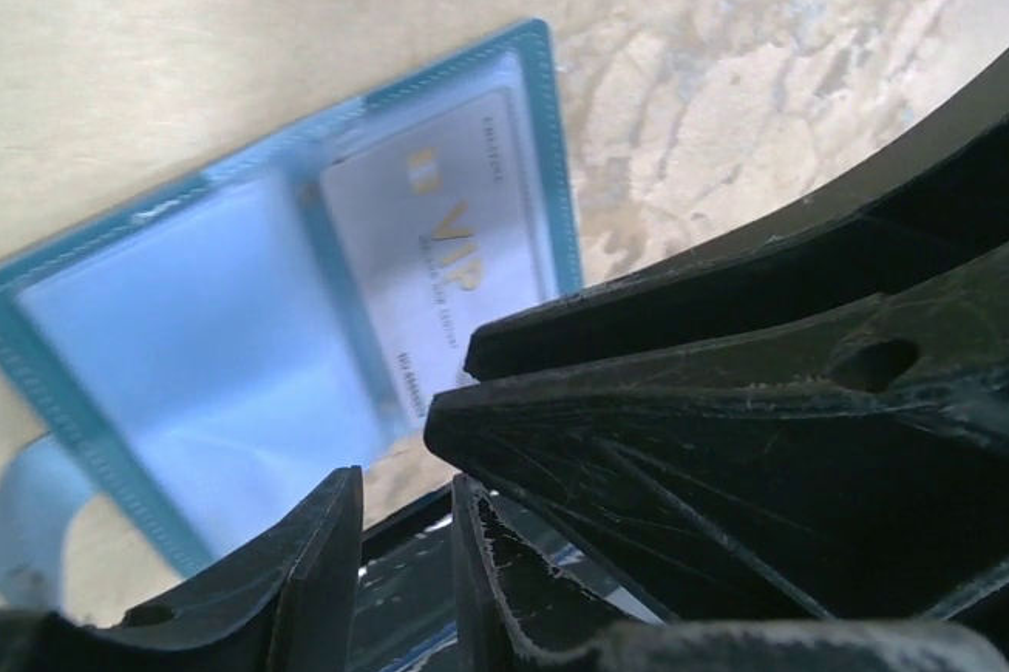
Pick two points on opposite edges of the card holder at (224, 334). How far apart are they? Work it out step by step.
Real span: about 16.4 cm
Edge pixels: (27, 451), (567, 195)
Span in pixels = sqrt((567 - 27)^2 + (451 - 195)^2) = 598 px
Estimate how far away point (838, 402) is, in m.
0.081
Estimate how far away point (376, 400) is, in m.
0.196
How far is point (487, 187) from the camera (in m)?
0.183
